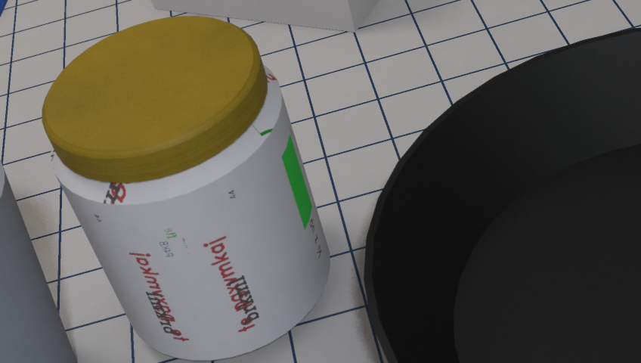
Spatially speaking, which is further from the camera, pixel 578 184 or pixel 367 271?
pixel 578 184

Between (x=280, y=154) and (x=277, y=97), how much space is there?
2.1 centimetres

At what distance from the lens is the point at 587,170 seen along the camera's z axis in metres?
0.465

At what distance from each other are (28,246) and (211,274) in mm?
67

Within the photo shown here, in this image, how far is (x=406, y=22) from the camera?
22.99 inches

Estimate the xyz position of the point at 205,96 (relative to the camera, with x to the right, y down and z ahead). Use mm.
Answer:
(-40, -29, 378)

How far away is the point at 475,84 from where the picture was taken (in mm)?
532

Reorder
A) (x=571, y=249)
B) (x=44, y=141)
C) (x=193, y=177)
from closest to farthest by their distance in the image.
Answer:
(x=193, y=177), (x=571, y=249), (x=44, y=141)

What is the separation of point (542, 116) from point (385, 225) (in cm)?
9.7

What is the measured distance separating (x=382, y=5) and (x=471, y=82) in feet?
0.300

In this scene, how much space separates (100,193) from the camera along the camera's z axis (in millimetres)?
380

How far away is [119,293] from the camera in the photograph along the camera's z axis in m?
0.426

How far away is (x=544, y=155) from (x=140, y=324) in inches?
7.19

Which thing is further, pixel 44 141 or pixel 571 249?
pixel 44 141

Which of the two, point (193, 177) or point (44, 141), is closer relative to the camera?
point (193, 177)

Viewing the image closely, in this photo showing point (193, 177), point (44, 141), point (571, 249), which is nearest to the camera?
point (193, 177)

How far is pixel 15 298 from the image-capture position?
0.389 metres

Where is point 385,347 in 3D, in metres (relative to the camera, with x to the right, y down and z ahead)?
(0.022, 0.055, 0.365)

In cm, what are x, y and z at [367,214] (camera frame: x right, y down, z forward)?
(2.1, 1.4, 48.1)

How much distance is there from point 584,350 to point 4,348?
21.0 centimetres

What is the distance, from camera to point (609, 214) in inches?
17.48

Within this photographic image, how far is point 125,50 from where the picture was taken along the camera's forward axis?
41.1cm

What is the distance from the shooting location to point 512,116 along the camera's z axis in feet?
1.511
